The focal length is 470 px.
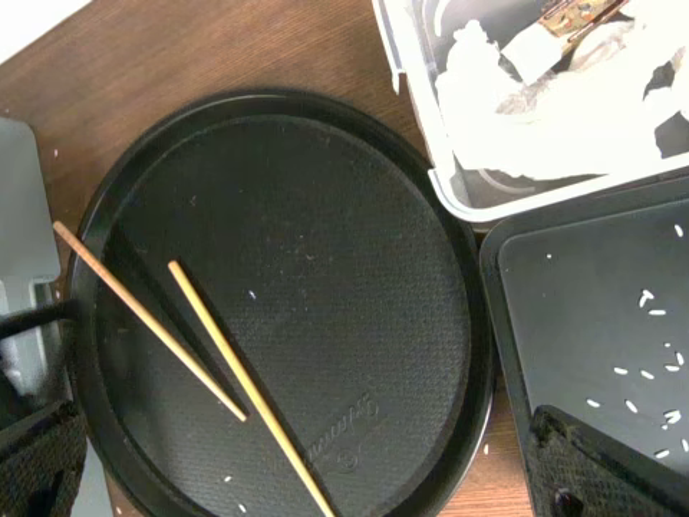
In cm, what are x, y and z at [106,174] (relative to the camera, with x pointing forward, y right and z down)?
(38.6, -20.6, -7.3)

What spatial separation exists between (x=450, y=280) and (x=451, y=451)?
4.32 inches

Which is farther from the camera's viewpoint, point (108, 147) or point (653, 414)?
point (108, 147)

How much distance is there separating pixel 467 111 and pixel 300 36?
0.148m

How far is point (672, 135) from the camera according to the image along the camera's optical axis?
27.3 cm

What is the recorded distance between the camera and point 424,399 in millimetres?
316

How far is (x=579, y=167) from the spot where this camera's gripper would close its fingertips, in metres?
0.227

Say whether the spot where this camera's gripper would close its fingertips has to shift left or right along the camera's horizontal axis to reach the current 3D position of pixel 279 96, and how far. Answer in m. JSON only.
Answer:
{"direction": "left", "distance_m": 0.039}

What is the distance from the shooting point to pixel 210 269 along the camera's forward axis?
0.370 metres

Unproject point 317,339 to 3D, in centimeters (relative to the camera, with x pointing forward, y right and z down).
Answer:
(34.0, -2.0, 5.9)

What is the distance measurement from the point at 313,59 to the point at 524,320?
236 millimetres

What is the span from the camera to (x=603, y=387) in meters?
0.284

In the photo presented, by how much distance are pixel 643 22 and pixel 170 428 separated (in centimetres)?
42.4

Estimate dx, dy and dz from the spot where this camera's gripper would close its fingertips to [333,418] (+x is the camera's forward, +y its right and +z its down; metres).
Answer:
(0.241, 0.000, 0.080)

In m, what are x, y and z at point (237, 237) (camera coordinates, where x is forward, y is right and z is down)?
(0.362, -0.085, -0.016)

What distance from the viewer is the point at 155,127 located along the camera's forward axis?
371 mm

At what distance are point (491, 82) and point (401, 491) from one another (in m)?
0.270

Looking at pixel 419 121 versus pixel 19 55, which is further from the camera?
pixel 19 55

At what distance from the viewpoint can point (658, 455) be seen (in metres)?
0.275

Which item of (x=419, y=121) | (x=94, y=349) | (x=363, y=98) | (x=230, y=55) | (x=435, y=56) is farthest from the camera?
(x=94, y=349)

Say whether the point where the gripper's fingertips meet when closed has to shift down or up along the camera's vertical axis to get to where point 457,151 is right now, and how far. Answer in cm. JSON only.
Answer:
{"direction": "up", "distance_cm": 10.0}

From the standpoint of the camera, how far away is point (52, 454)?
0.259ft

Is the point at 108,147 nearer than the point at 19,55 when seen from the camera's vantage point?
Yes

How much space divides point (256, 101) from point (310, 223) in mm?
101

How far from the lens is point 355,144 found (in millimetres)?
332

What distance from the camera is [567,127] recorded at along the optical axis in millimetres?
252

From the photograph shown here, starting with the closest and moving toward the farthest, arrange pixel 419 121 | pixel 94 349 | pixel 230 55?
pixel 419 121 < pixel 230 55 < pixel 94 349
